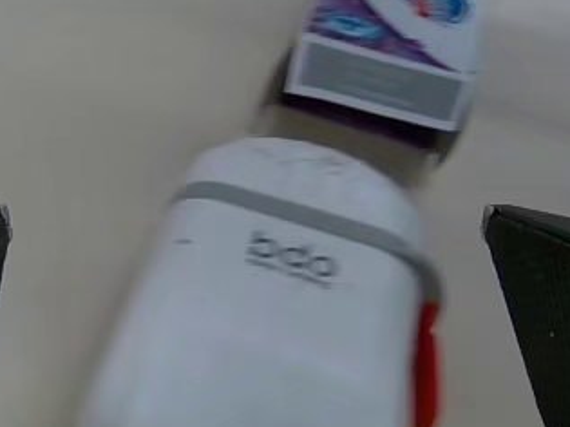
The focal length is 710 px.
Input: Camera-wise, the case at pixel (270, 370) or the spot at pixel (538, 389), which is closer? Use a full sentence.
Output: When the case at pixel (270, 370) and the spot at pixel (538, 389) are compared by distance to the camera, the closer is the spot at pixel (538, 389).
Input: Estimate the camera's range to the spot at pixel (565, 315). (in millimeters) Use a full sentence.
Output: Measured from the camera, the spot at pixel (565, 315) is 87 mm away.
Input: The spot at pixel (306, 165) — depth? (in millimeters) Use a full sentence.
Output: The spot at pixel (306, 165) appears at a camera distance of 172 mm.
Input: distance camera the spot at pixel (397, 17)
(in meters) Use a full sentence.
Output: The spot at pixel (397, 17) is at a depth of 0.235 m.
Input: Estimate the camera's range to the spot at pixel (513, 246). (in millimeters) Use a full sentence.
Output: In camera coordinates, the spot at pixel (513, 246) has a depth of 100 mm.
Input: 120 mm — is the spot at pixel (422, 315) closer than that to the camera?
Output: nope
